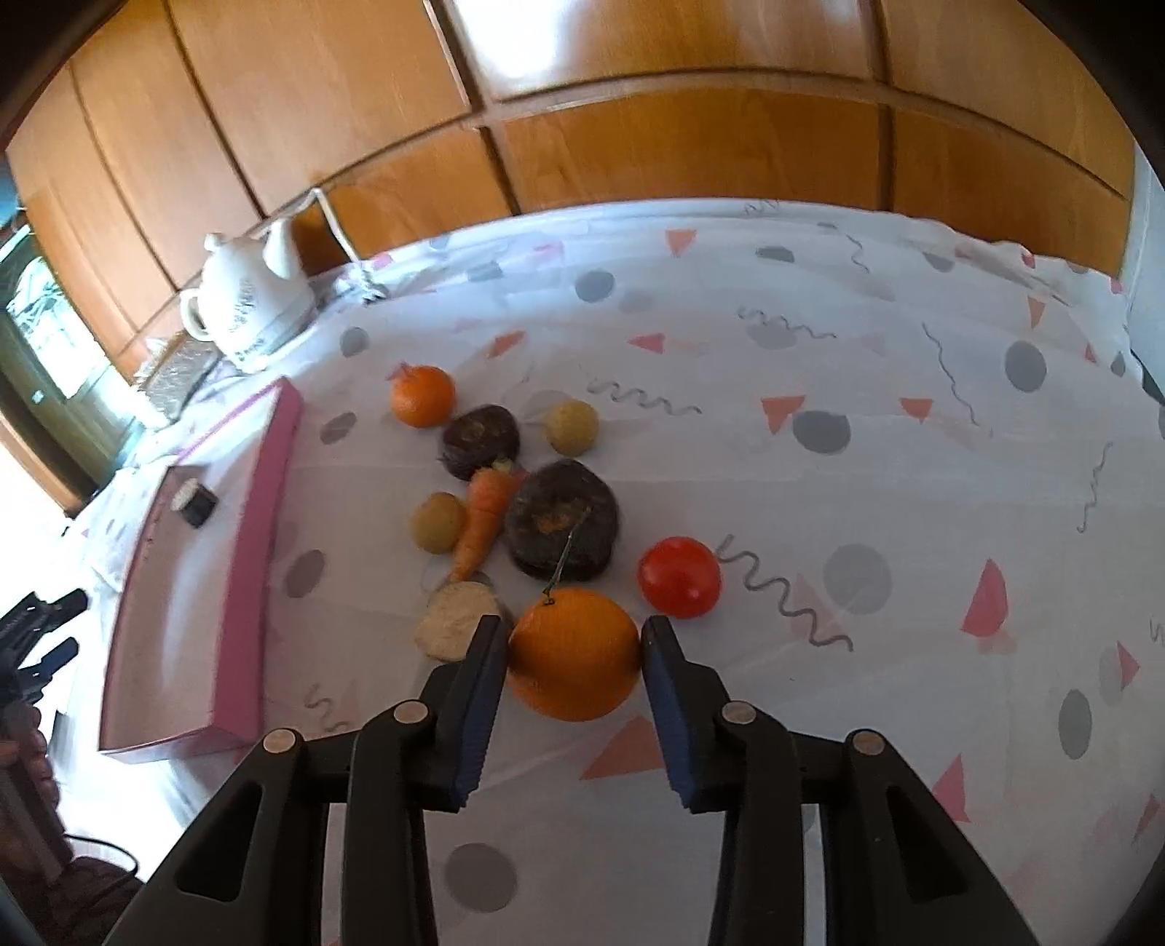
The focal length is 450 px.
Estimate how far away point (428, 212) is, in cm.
41.9
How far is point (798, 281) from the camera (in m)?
0.25
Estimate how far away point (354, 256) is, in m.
0.36
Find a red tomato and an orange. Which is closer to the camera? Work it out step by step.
Red tomato: at (677, 576), depth ≈ 14.9 cm
Orange: at (572, 648), depth ≈ 10.9 cm
Comparison: 10.9 < 14.9
Closer to the camera: orange
